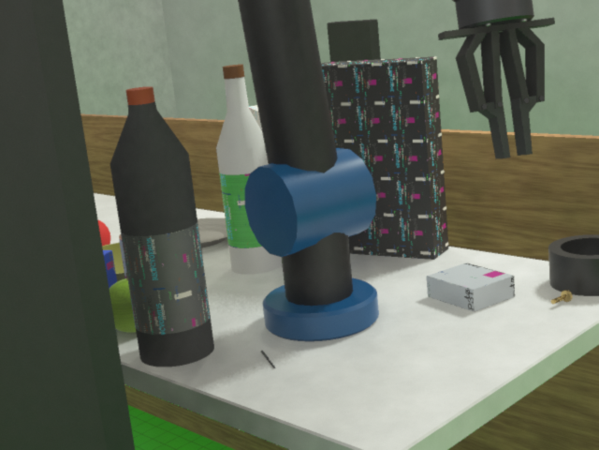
Can you tell me which is farther away, the bottle at (x=160, y=237) or the surface at (x=476, y=442)? Answer in a sentence.

Of the bottle at (x=160, y=237) and the surface at (x=476, y=442), the one with the larger depth is the surface at (x=476, y=442).

Can you tell if the surface at (x=4, y=292) is closer to the camera than the box at (x=471, y=286)?

Yep.

Please give distance of the surface at (x=476, y=442) from the box at (x=471, y=286). No need to be exact. Answer in a sentence.

A straight line from the surface at (x=476, y=442) to the box at (x=471, y=286) would be 72 cm long.

